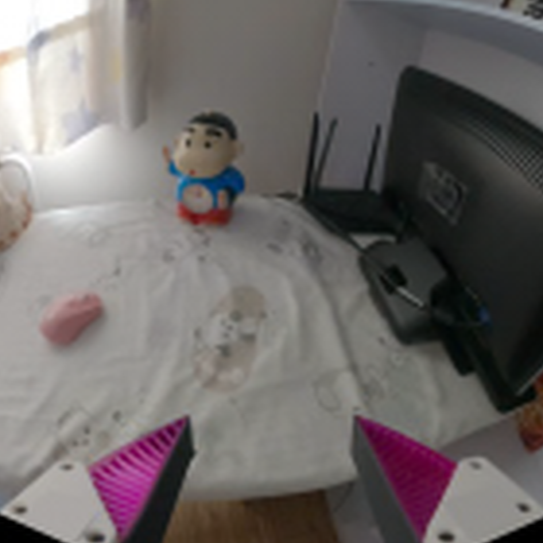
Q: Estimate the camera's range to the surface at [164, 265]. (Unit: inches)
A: 23 in.
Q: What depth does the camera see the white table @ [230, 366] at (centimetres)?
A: 45 cm.
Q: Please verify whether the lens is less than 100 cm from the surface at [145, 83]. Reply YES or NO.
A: YES.
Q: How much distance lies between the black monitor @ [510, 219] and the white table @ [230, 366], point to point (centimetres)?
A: 42 cm.
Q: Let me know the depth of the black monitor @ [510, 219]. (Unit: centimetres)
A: 34 cm.
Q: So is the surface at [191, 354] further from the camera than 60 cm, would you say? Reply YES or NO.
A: NO.
